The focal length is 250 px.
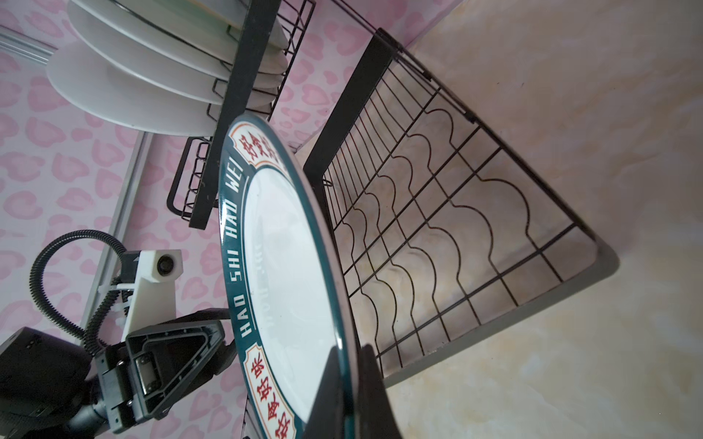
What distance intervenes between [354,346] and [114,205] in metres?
0.809

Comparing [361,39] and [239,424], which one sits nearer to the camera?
[361,39]

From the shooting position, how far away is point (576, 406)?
0.178 meters

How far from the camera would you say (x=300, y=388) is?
0.542 ft

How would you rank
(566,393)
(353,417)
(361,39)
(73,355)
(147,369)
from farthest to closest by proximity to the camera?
1. (361,39)
2. (73,355)
3. (147,369)
4. (566,393)
5. (353,417)

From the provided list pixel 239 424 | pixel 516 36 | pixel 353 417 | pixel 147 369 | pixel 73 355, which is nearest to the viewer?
pixel 353 417

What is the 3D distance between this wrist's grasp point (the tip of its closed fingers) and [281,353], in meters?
0.113

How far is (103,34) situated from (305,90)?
45.2 cm

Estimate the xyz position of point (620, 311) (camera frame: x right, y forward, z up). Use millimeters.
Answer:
(187, 168, -58)

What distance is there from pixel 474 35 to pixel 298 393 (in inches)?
16.23

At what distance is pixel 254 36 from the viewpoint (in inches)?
7.18

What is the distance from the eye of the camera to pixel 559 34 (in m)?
0.233

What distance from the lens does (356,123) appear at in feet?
1.610

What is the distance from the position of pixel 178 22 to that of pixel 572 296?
344 millimetres

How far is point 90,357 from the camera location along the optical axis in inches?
9.51

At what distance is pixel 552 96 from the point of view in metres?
0.228

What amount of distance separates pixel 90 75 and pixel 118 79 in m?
0.022

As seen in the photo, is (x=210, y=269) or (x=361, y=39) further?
(x=210, y=269)

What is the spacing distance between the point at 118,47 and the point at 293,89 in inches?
17.74

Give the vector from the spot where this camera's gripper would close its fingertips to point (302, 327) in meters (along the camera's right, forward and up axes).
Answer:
(-0.030, 0.065, -0.014)

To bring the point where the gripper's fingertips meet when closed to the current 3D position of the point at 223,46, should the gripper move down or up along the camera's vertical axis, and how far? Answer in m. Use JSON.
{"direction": "up", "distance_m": 0.176}

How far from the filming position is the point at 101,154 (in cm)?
61.7

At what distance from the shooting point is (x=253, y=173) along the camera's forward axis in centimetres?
16.6

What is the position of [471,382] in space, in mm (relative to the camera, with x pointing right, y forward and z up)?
(119, 238, -146)

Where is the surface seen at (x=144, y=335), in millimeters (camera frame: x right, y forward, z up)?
(-176, 211, -92)

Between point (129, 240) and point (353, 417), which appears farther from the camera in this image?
point (129, 240)

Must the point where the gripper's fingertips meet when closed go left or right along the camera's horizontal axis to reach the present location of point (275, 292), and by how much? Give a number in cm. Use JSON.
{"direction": "left", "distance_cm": 5.8}
